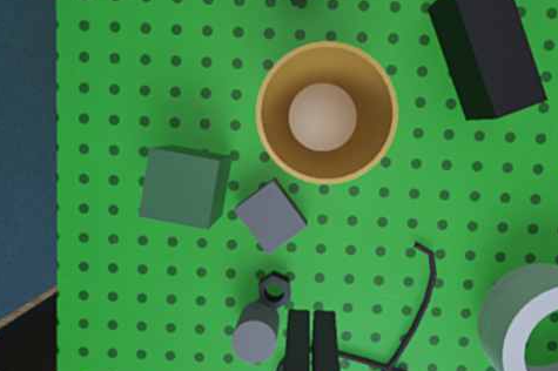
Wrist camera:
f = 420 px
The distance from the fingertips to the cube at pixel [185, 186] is 18.2 centimeters.
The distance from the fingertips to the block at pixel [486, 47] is 22.8 centimeters.
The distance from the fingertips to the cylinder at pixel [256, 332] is 19.6 centimeters.
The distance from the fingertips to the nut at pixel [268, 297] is 21.5 centimeters.
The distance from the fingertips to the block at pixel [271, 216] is 18.8 centimeters.
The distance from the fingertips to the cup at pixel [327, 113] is 21.9 centimeters.
